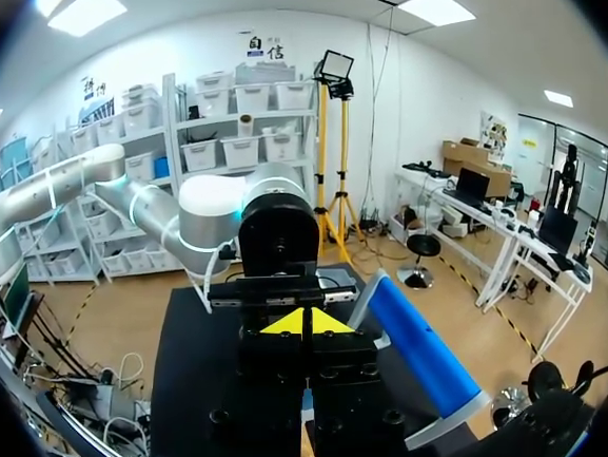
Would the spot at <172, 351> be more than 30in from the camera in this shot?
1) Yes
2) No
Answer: 2)
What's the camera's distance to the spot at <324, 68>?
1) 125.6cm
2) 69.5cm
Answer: 1)
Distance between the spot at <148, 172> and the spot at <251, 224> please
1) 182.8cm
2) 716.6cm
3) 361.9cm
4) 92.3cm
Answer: 1)
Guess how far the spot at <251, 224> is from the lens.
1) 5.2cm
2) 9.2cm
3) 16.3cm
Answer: 3)
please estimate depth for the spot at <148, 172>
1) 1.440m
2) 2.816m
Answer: 1)
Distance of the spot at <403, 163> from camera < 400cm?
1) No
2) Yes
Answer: 2)
